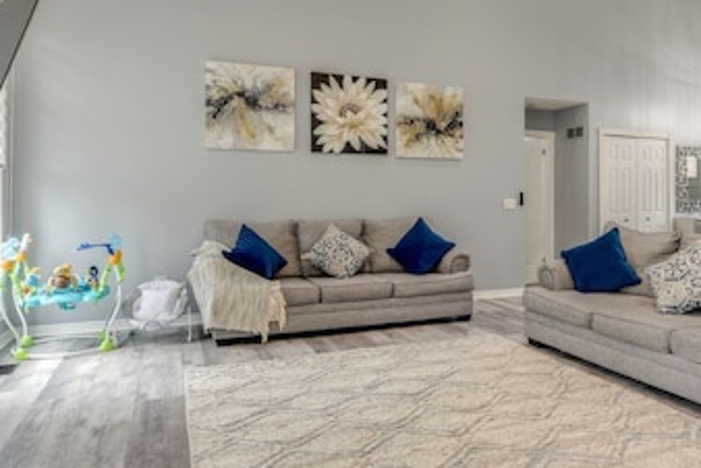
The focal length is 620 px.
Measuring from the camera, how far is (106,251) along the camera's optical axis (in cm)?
526

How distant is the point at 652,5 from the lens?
22.7ft

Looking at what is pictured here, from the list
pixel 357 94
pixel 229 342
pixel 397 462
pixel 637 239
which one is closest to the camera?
pixel 397 462

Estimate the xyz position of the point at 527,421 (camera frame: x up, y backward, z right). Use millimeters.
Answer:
(-888, -2938, 854)

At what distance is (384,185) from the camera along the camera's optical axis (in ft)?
19.6

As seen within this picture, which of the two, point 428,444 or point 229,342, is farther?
point 229,342

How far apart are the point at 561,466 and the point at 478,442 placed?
0.41 m

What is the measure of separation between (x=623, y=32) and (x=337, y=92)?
3683 millimetres

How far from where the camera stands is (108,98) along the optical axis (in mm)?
5221

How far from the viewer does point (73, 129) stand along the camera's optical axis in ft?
17.0

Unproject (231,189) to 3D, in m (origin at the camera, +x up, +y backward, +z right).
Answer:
(0.40, -5.55, -0.98)

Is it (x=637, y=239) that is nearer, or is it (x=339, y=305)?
(x=637, y=239)

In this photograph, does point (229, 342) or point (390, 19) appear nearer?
point (229, 342)

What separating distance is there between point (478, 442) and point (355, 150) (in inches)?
140

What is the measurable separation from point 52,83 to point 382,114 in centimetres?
266

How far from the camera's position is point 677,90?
7.18 m

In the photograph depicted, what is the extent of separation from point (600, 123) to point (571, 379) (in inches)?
167

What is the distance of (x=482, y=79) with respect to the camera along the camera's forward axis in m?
6.21

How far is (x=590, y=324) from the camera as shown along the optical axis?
362cm

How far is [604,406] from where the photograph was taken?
9.99 ft

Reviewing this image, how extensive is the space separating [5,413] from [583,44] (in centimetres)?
613

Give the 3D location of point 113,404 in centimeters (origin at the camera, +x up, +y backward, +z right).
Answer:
(-87, -360, -119)

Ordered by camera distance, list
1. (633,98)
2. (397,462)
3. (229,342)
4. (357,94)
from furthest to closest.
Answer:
1. (633,98)
2. (357,94)
3. (229,342)
4. (397,462)
